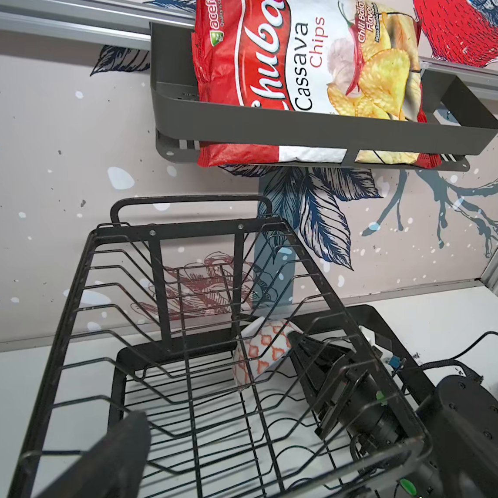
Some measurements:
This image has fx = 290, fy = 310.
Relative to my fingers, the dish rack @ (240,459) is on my left.
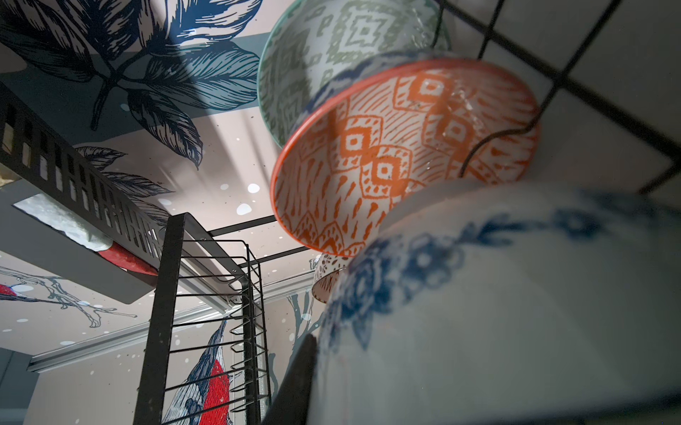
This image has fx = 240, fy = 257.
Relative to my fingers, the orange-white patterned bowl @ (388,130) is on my right.
